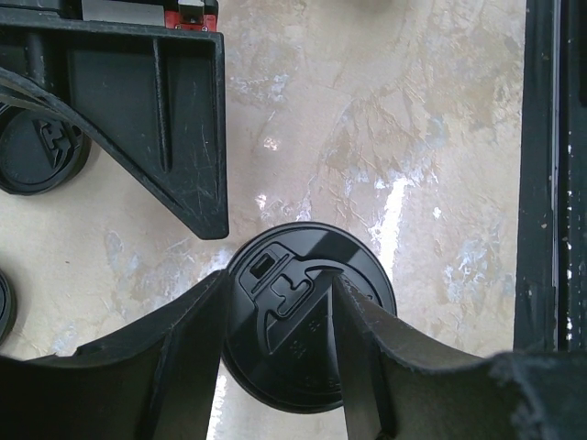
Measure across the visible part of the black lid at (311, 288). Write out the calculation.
True span ≈ 8.5 cm
Endpoints: (250, 392), (345, 232)
Span in pixels = √((345 - 250)² + (392 - 232)²) = 186 px
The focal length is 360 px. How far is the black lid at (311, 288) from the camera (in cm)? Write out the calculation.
Depth = focal length × true span / span in pixels = 360 × 8.5 / 186 = 16.5 cm
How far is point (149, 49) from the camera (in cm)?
13.4
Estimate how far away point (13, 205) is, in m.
0.289
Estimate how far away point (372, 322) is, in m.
0.092
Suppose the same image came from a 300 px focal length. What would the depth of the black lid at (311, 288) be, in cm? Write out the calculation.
Depth = focal length × true span / span in pixels = 300 × 8.5 / 186 = 13.7 cm
